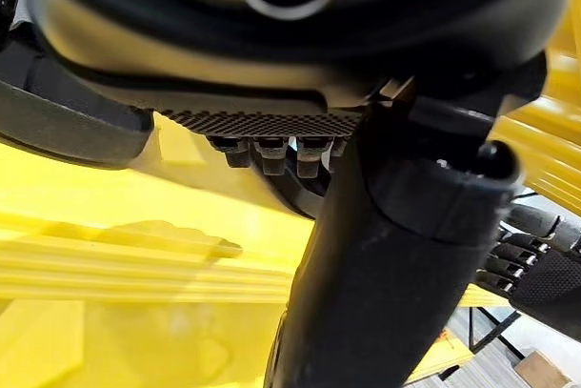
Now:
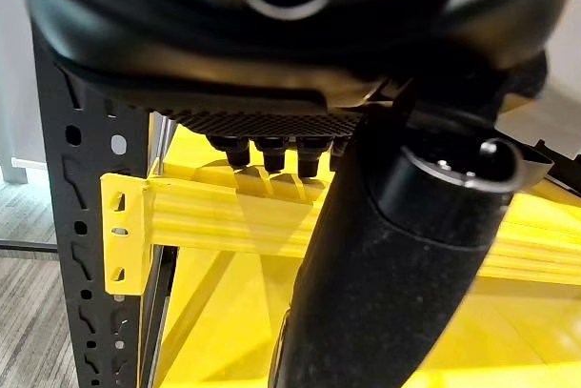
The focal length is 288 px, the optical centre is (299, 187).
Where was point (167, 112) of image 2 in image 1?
on the gripper
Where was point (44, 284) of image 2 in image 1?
out of view
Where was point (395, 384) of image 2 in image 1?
on the gripper
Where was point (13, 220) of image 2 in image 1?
out of view
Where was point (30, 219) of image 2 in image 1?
out of view
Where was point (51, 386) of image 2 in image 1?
out of view
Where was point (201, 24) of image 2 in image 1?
on the gripper
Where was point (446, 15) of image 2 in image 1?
on the gripper
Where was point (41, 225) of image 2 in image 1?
out of view
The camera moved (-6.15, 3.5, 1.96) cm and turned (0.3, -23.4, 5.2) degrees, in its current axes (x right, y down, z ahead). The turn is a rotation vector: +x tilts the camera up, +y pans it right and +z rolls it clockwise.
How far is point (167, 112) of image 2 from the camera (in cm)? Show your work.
In image 1: it moves with the camera, so can't triangulate
Estimated depth ≈ 7.0 cm
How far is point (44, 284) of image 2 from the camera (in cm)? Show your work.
In image 1: out of view, so can't triangulate
Estimated depth ≈ 74.8 cm
